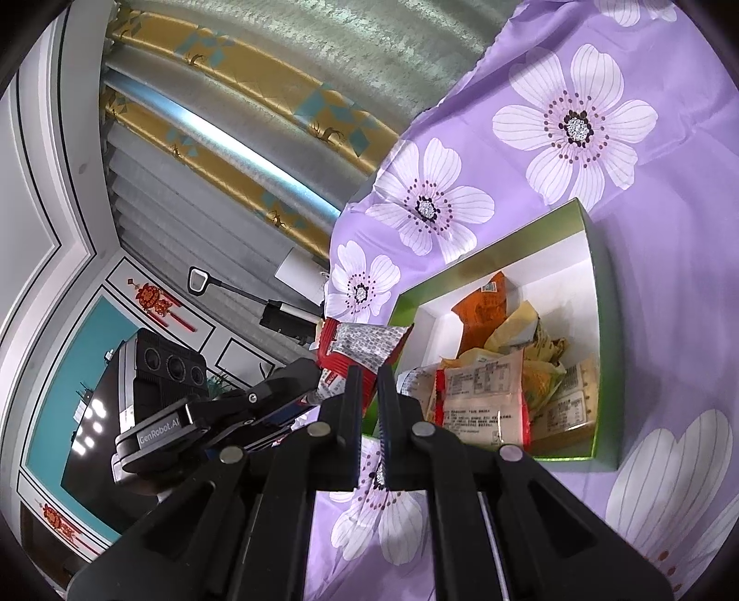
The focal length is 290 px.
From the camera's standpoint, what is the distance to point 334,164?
3.275ft

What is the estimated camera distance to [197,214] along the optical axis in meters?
1.382

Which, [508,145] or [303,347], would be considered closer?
[508,145]

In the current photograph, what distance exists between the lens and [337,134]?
0.833 metres

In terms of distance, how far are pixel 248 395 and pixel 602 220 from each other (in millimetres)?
351

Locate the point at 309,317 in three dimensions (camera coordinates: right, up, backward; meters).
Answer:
(-0.333, -0.081, -1.517)

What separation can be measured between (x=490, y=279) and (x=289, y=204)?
3.347 ft

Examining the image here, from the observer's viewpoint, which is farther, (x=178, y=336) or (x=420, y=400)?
(x=178, y=336)

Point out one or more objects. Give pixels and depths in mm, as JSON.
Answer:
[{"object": "box", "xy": [605, 323], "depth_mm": 124}, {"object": "red packet", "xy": [358, 349], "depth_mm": 154}]

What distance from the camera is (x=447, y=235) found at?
19.51 inches

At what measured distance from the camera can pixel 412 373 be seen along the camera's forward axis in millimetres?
308

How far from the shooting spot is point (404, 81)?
661mm

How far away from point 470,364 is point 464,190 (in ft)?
1.065

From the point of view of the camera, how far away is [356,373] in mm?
117

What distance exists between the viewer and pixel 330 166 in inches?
39.42

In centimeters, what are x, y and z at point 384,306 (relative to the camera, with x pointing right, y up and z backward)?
(2.8, -0.8, -61.2)

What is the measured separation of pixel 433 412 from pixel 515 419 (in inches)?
4.52

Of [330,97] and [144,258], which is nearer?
[330,97]
